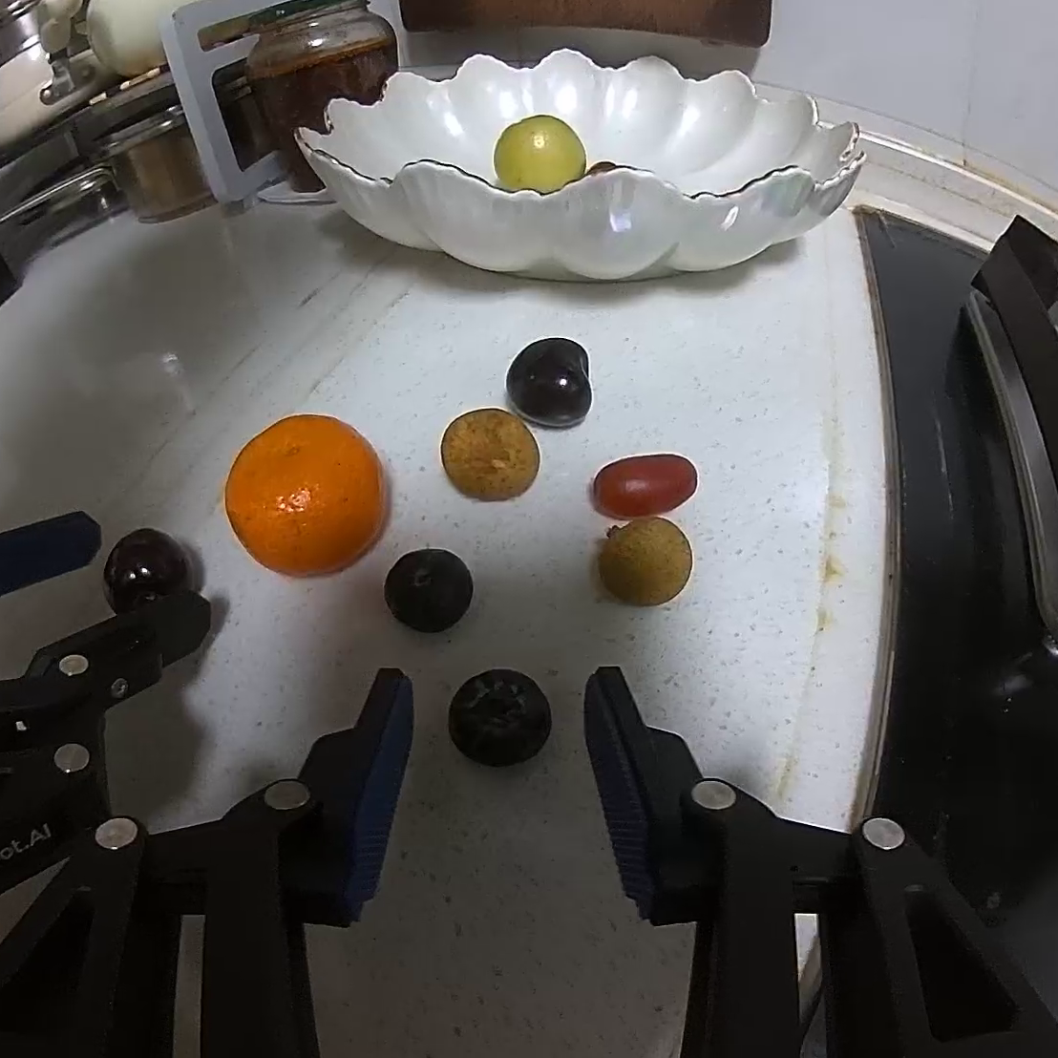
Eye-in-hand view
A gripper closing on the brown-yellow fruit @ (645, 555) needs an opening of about 0.023 meters.
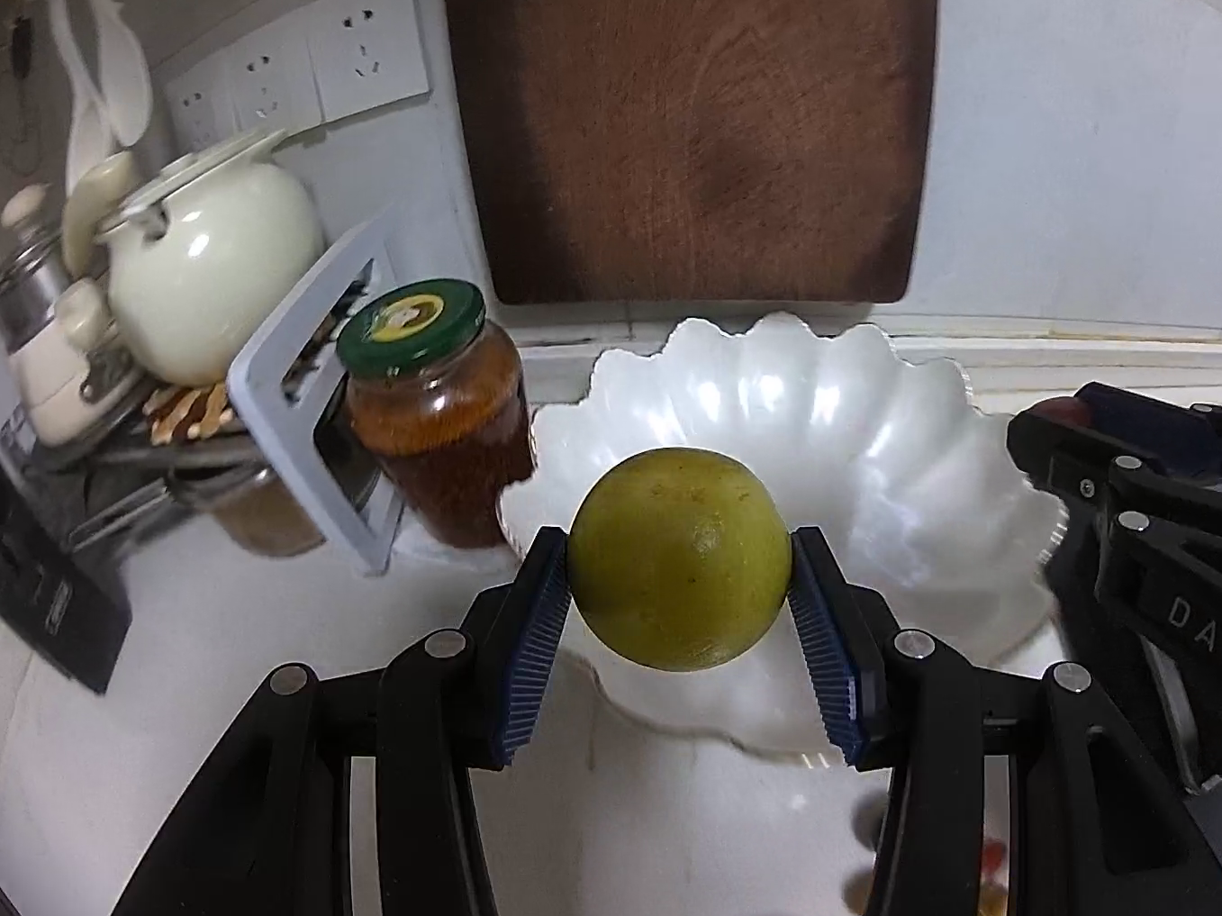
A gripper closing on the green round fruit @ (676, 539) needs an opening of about 0.042 meters.
